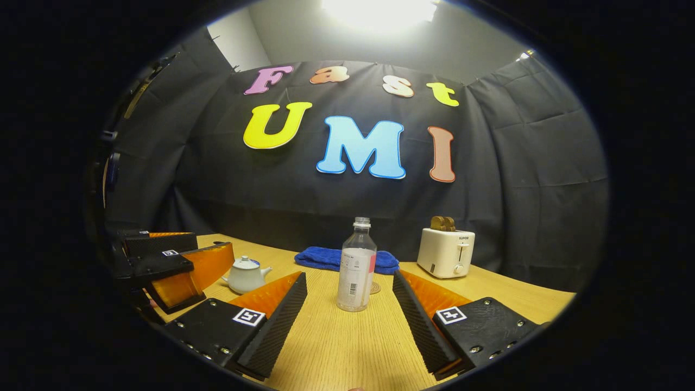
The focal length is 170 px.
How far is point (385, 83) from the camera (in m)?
0.741
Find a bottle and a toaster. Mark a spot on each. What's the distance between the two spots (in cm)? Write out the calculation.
Bottle: at (358, 256), depth: about 23.7 cm
Toaster: at (445, 253), depth: about 39.1 cm
Gap in the image plane: about 25.6 cm
Depth gap = 39.1 - 23.7 = 15.4 cm
Straight-line distance = sqrt(gap in the image plane^2 + depth gap^2) = sqrt(25.6^2 + 15.4^2) = 29.9 cm
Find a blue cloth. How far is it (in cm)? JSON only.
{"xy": [317, 257], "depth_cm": 47.2}
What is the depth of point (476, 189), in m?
0.646
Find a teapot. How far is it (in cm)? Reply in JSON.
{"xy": [245, 280], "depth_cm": 21.9}
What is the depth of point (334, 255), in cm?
51.2
